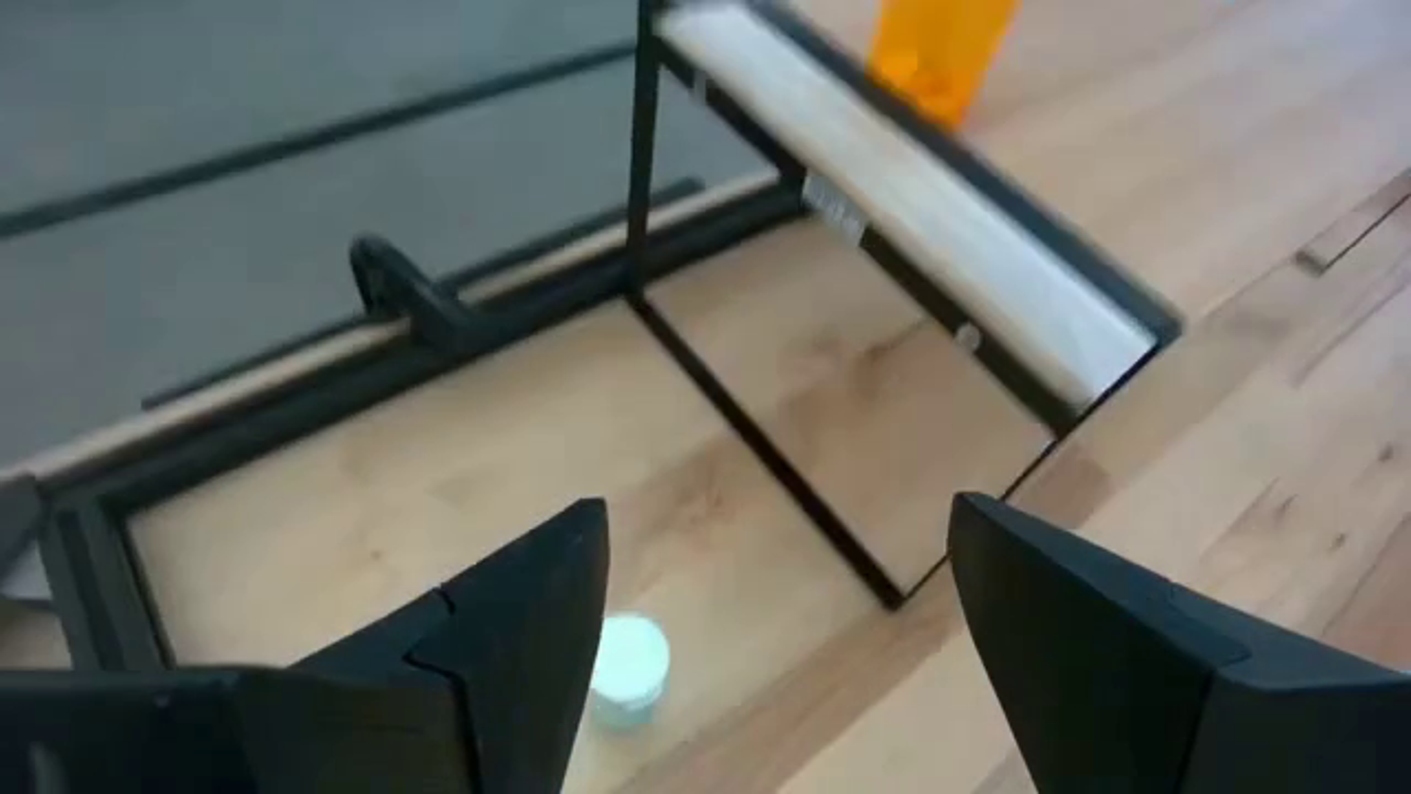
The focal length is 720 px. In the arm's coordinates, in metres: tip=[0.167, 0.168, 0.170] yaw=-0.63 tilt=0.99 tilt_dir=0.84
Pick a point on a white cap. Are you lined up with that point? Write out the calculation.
White cap: at (633, 651)
Going straight down, the gripper lands at: (670, 755)
Offset right in the picture: about -0.017 m
Offset up in the picture: about 0.017 m
Picture right, in the arm's axes = (cos(yaw), sin(yaw)) = (cos(-0.63), sin(-0.63)) = (0.808, -0.589)
Picture up, in the arm's axes = (-sin(yaw), cos(yaw)) = (0.589, 0.808)
Move = offset right * picture right + offset up * picture up = -0.017 * (0.808, -0.589) + 0.017 * (0.589, 0.808) = (-0.004, 0.024) m
New position = tip + move = (0.167, 0.168) + (-0.004, 0.024) = (0.163, 0.192) m
Length of the move = sqrt((-0.004)^2 + 0.024^2) = 0.024 m
Lined up (within 0.02 m)? 0.024 >= 0.02, so no
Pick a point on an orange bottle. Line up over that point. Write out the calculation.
Orange bottle: at (933, 67)
Going straight down, the gripper lands at: (670, 755)
Offset right in the picture: about 0.063 m
Offset up in the picture: about 0.171 m
Picture right, in the arm's axes = (cos(yaw), sin(yaw)) = (cos(-0.63), sin(-0.63)) = (0.808, -0.589)
Picture up, in the arm's axes = (-sin(yaw), cos(yaw)) = (0.589, 0.808)
Move = offset right * picture right + offset up * picture up = 0.063 * (0.808, -0.589) + 0.171 * (0.589, 0.808) = (0.152, 0.101) m
New position = tip + move = (0.167, 0.168) + (0.152, 0.101) = (0.319, 0.269) m
Length of the move = sqrt(0.152^2 + 0.101^2) = 0.182 m
Lined up to begin with (within 0.02 m)? 0.182 >= 0.02, so no
